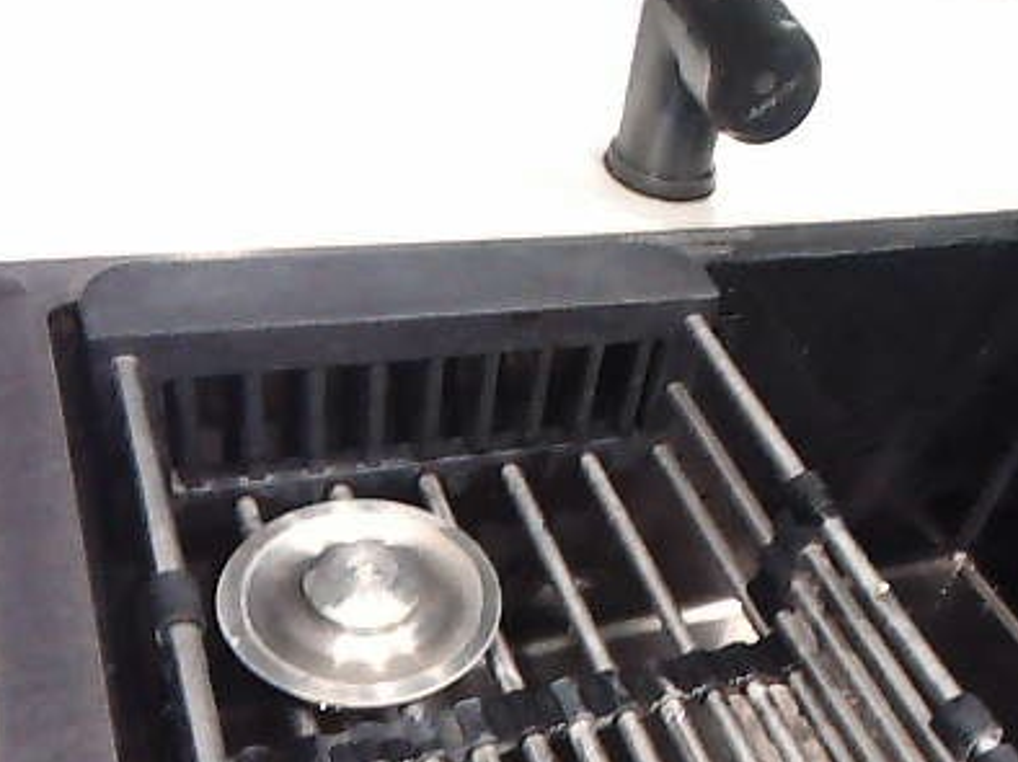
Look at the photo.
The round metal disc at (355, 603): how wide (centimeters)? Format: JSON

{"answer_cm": 9}

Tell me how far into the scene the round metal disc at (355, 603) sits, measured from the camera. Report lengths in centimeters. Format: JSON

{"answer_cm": 36}

